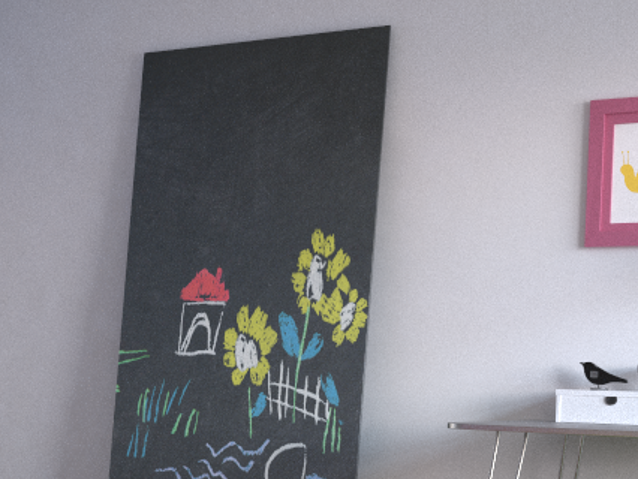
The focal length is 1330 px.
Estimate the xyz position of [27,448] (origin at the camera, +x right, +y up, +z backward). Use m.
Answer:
(-1.12, -0.79, -4.98)

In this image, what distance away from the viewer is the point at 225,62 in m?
4.72

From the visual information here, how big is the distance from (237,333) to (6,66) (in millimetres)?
1534

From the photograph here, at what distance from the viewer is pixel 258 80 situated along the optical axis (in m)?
4.64

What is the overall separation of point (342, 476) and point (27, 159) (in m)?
1.84

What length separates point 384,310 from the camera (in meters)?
4.38

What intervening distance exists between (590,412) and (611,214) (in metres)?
0.62

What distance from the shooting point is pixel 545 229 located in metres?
4.17

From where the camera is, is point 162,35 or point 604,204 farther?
point 162,35

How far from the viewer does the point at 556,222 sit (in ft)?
13.7

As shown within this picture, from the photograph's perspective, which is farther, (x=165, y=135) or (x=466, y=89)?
(x=165, y=135)

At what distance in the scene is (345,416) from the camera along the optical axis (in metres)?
4.23

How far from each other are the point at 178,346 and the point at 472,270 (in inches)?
41.3

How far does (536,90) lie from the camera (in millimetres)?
4240

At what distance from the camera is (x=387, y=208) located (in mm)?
4419

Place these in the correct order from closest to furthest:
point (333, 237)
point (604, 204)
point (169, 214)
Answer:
point (604, 204), point (333, 237), point (169, 214)

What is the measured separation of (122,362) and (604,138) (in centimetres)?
180

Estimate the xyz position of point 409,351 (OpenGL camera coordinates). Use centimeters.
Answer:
(29, -36, -433)

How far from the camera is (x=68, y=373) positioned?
4929mm

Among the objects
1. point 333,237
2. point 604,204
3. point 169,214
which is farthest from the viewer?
point 169,214

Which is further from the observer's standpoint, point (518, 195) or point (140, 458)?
point (140, 458)

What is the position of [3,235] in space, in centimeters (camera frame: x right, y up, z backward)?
(-122, 2, -513)

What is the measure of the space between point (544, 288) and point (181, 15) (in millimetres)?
1670
